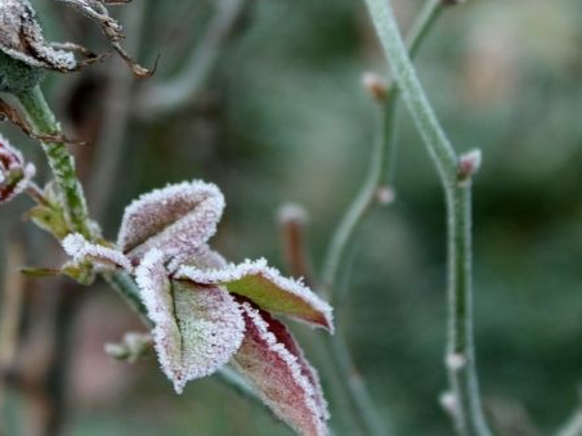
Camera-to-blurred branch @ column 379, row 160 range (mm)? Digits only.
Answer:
374
